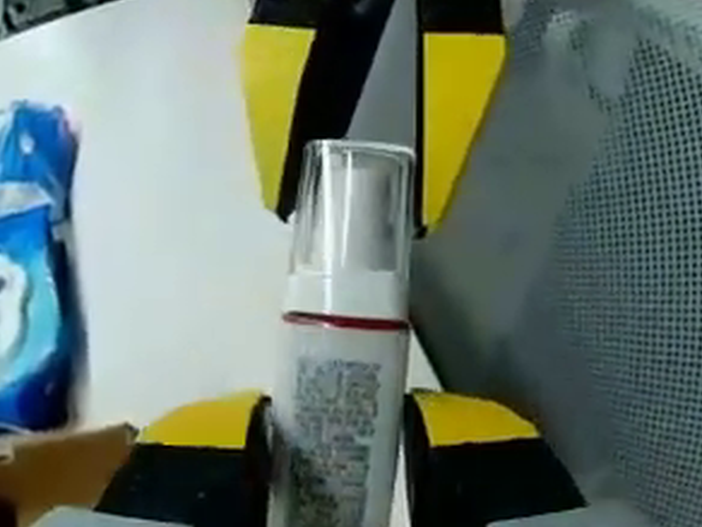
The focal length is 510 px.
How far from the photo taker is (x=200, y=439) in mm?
93

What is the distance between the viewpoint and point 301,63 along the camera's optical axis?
0.117 metres

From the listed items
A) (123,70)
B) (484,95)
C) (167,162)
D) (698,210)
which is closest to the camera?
(484,95)

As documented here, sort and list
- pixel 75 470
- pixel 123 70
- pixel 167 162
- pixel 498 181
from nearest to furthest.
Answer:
pixel 75 470, pixel 498 181, pixel 167 162, pixel 123 70

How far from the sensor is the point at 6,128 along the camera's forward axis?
360 mm

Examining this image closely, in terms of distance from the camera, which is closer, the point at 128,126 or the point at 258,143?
the point at 258,143

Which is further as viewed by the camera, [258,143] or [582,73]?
[582,73]

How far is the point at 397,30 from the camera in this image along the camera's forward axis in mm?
322

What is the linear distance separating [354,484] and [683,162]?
0.190 metres

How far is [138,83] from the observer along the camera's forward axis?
1.637ft

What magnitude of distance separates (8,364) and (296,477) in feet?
0.854

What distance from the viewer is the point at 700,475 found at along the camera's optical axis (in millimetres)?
174

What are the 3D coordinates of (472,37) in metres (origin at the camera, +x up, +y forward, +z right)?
(0.053, 0.111, 0.030)

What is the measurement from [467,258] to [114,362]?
236mm

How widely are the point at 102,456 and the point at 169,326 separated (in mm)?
133

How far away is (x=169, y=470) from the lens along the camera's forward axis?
0.083 metres

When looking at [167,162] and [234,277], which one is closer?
[234,277]

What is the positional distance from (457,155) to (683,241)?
150 millimetres

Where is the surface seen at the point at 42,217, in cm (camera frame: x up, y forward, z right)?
(2.6, 34.2, -23.8)

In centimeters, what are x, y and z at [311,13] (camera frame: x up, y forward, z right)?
(6.4, 11.9, -1.0)

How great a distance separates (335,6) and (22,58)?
0.665m

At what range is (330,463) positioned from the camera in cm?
10.3

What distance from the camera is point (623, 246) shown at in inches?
8.61
